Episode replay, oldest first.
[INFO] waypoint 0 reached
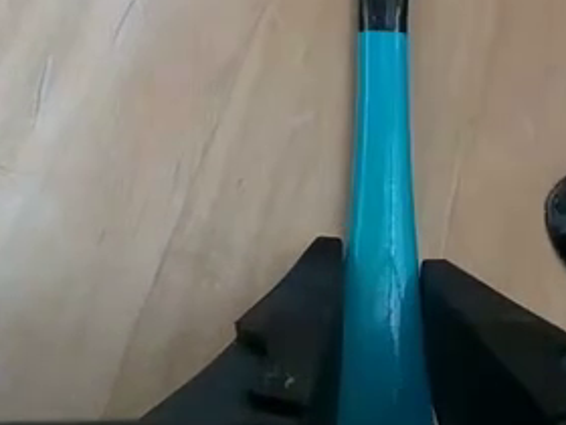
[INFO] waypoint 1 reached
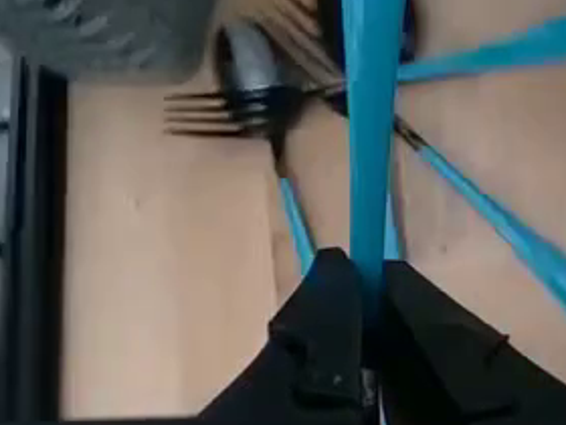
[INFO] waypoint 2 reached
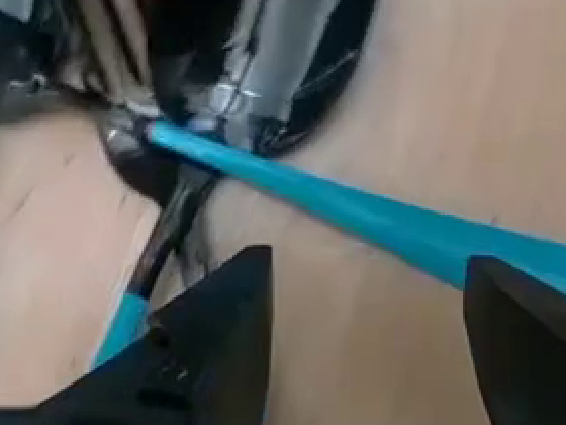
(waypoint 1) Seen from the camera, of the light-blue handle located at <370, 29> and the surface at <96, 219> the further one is the surface at <96, 219>.
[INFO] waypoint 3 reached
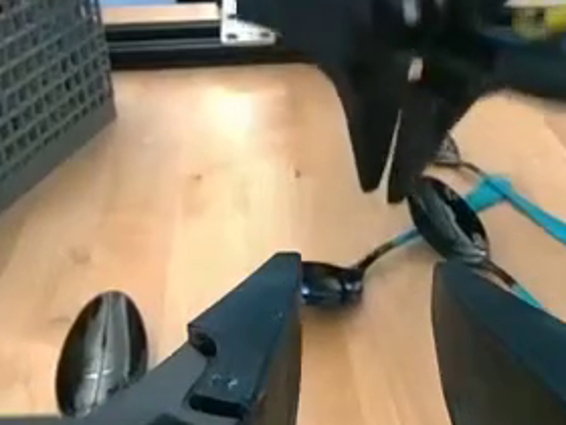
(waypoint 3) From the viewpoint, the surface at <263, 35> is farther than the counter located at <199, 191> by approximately 6.3 inches.
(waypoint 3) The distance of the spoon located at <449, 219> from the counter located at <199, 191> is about 6.6 inches.
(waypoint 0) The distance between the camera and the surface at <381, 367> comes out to 3.6 inches.
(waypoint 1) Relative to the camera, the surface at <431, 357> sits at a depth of 2.8 inches.
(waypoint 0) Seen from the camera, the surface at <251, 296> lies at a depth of 3.9 inches.
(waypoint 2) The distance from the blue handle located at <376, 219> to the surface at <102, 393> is 2.8 inches.
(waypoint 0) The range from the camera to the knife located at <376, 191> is 4.0 inches.
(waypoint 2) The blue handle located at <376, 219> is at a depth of 5.0 inches.
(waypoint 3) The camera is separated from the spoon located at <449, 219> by 14.7 inches.
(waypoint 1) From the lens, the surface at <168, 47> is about 11.3 inches away.
